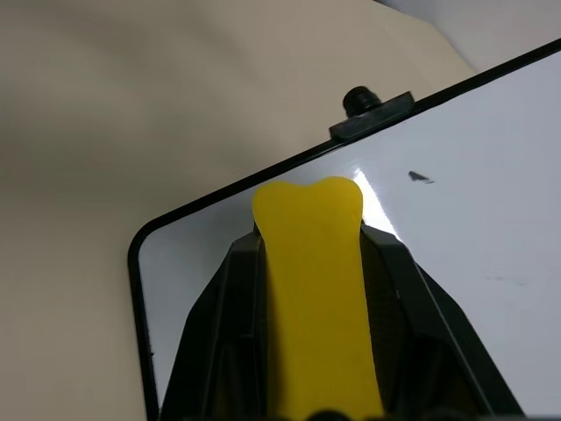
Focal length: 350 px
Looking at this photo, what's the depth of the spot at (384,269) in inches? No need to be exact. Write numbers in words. three inches
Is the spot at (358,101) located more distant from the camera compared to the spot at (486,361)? yes
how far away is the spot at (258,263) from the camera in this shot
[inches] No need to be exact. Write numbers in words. three inches
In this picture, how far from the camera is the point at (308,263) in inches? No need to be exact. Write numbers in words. four inches
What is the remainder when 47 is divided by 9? The remainder is 2.
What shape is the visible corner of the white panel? The visible corner is rounded.
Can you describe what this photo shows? A glossy white panel with a black border lies at an angle against a plain beige surface, with a small black fitting on its upper edge. In front of it, a bright yellow piece sits between the dark fingers of a gripper. There is a dark mark and a bright reflection on the panel.
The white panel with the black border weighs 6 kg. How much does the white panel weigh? The white panel weighs 6 kg.
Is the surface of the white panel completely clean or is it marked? It is marked, with a small dark smudge on it.
